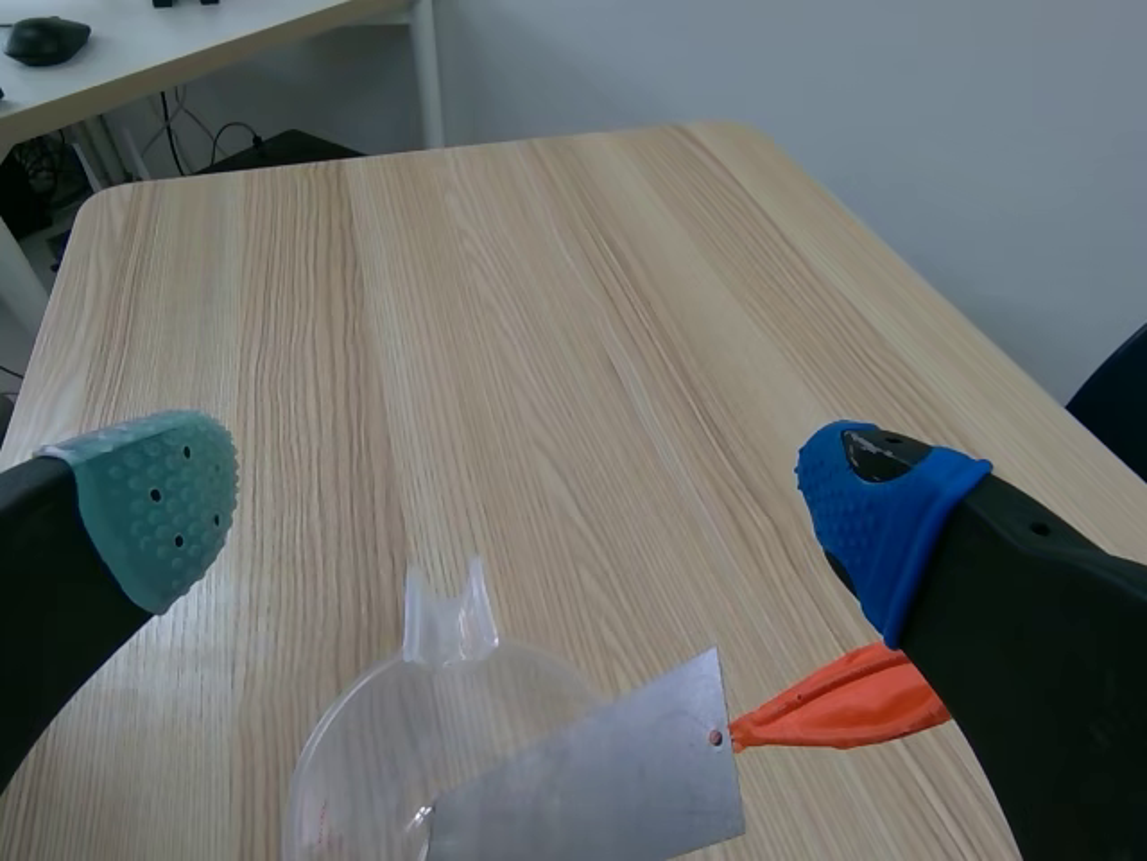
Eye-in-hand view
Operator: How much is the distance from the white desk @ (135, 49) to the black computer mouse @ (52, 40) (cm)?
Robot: 7.0 cm
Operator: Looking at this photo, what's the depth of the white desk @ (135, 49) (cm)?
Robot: 73.9 cm
